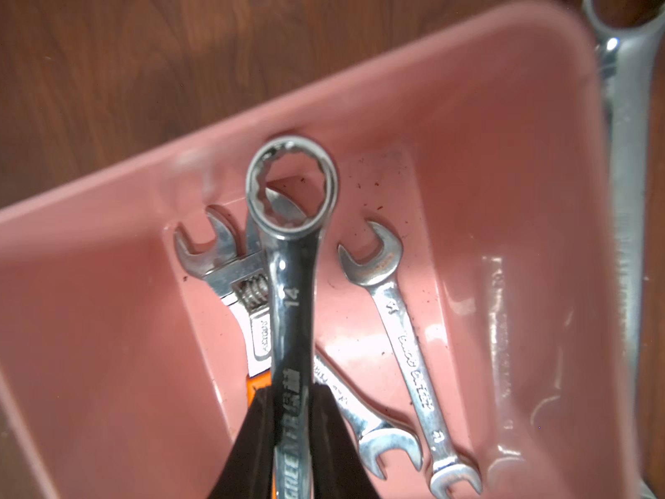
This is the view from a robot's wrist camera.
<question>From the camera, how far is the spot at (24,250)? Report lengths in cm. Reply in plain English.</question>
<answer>It's roughly 7.6 cm from the lens.</answer>
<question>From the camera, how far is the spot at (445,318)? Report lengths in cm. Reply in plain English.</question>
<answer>It's roughly 14.6 cm from the lens.</answer>
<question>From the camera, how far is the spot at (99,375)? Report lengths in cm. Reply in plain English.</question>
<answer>It's roughly 9.6 cm from the lens.</answer>
